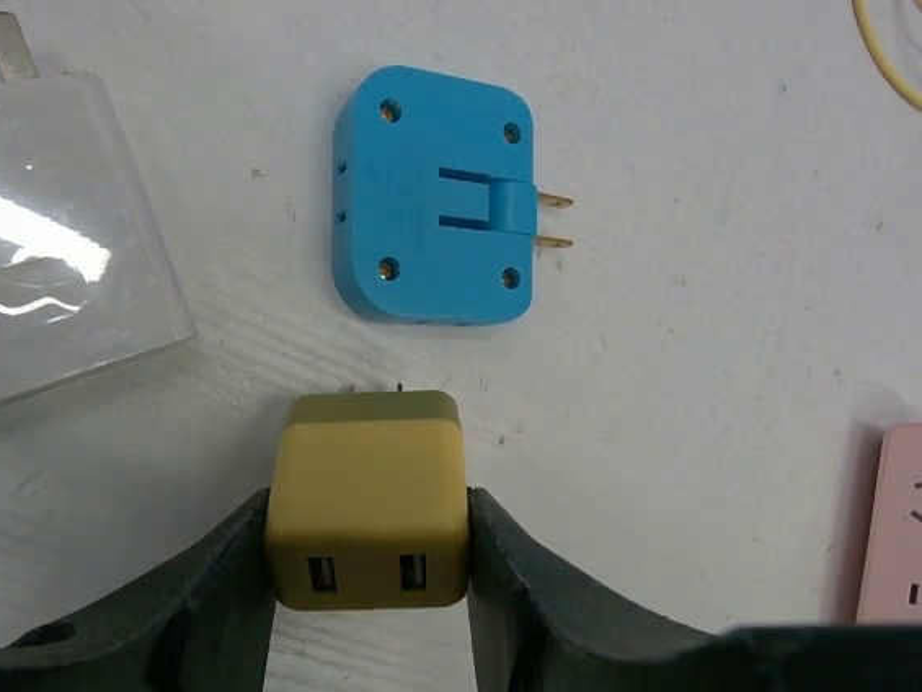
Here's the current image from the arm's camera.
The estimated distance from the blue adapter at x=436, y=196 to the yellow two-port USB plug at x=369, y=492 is 8.1 cm.
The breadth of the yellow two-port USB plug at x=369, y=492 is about 4.0 cm.
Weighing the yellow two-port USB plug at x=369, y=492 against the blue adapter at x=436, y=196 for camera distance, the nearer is the yellow two-port USB plug.
